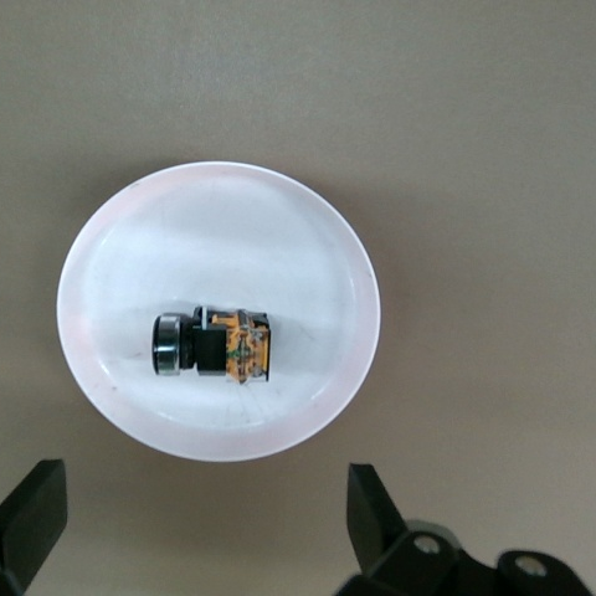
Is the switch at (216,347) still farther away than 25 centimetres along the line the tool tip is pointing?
No
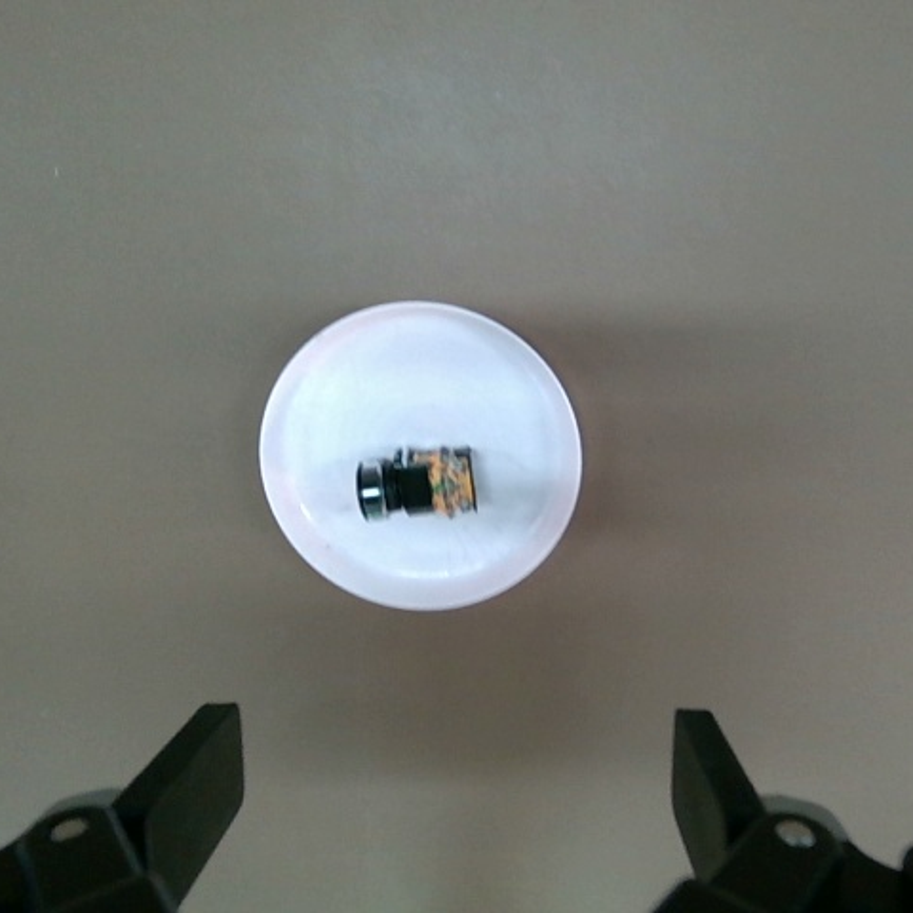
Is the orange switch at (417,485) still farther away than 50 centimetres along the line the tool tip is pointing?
No
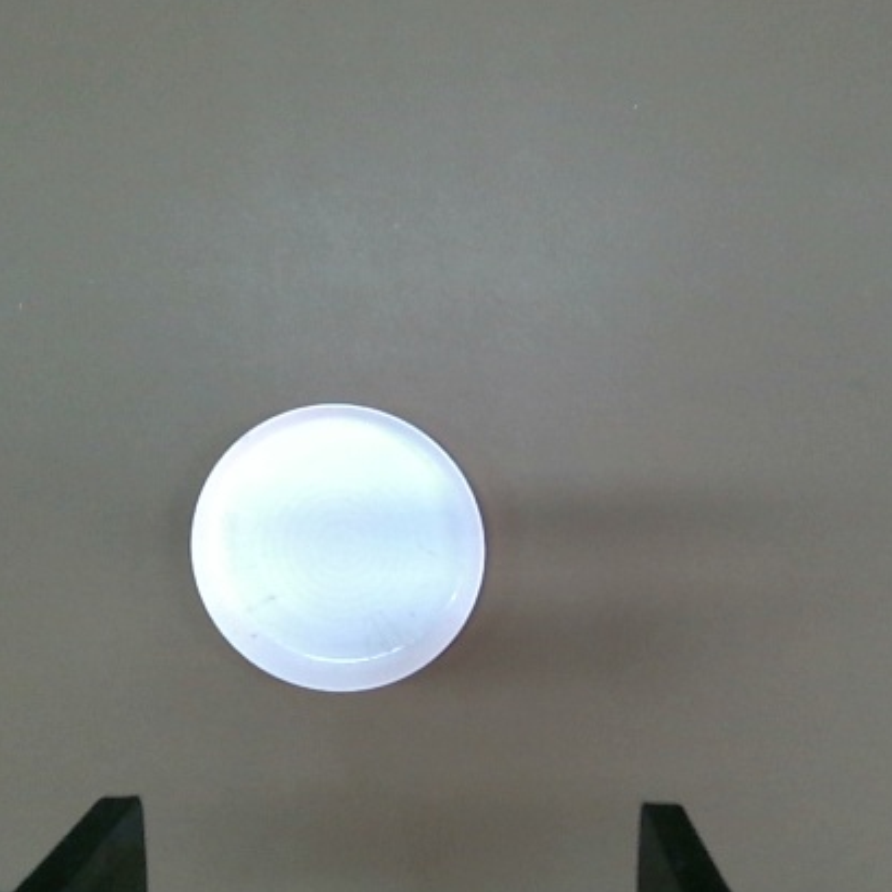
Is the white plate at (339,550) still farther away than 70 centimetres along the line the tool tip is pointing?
No
